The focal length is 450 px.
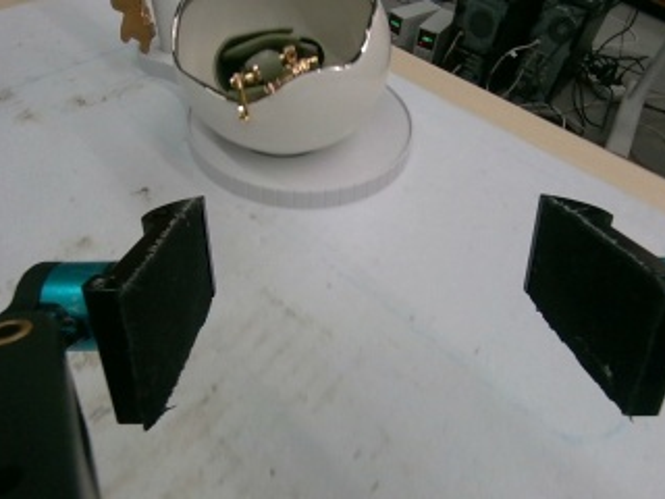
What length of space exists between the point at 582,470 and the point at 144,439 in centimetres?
19.7

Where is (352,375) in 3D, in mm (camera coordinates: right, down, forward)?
(10, 63, 225)

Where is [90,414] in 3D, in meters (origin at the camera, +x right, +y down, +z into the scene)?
(-0.109, 0.074, 0.202)

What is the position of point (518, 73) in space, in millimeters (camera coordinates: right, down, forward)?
(619, -584, 1492)

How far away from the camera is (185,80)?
261 millimetres

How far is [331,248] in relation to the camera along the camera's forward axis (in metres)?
0.275

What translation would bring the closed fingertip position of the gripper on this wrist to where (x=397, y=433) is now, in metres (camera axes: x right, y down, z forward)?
(0.021, 0.078, 0.095)

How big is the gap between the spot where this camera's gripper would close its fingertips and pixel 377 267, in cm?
15.7

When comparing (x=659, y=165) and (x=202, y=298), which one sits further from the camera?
(x=659, y=165)

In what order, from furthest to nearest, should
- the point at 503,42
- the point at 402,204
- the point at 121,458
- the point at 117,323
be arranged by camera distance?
1. the point at 503,42
2. the point at 402,204
3. the point at 121,458
4. the point at 117,323

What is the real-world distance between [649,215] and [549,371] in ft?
0.534

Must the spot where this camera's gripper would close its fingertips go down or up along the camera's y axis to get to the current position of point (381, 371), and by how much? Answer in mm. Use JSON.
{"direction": "down", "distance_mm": 55}

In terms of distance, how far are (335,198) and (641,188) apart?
25.5cm

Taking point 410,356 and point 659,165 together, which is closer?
point 410,356

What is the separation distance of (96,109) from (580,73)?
1787mm

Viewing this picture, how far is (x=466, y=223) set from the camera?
0.973ft

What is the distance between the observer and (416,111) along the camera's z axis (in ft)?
1.234

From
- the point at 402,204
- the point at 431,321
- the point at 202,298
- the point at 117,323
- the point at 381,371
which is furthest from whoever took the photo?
the point at 402,204

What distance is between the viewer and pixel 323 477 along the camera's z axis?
7.64 inches

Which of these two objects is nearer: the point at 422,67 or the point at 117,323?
the point at 117,323

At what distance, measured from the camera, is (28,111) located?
0.338 m

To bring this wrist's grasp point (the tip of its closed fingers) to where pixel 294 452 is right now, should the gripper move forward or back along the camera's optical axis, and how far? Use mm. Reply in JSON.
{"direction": "forward", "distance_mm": 87}

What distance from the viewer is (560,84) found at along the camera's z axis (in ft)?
5.081

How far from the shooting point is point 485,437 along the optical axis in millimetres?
210

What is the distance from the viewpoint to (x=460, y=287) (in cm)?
26.3

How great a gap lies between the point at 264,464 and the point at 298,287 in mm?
94

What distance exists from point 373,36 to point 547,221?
0.180m
